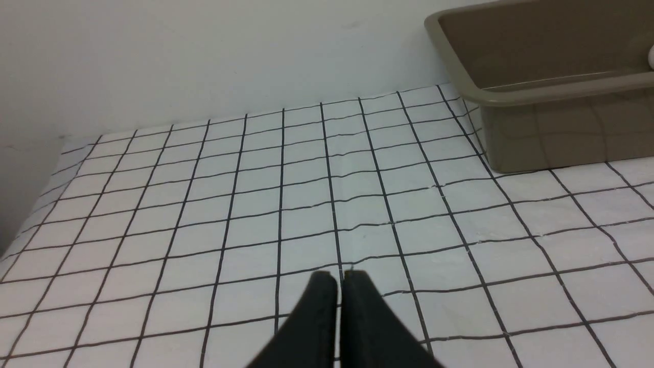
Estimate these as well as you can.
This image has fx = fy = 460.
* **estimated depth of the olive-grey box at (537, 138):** 0.38 metres
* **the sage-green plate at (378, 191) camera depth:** Can't see any sage-green plate
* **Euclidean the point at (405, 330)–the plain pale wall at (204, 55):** 0.52 metres
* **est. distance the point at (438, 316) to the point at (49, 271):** 0.32 metres
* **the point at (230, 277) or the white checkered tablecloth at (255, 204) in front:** The point at (230, 277)
